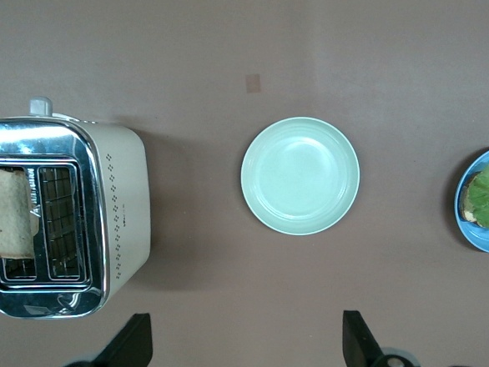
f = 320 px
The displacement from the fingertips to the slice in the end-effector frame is 291mm to the left, 22mm up and 220mm forward.
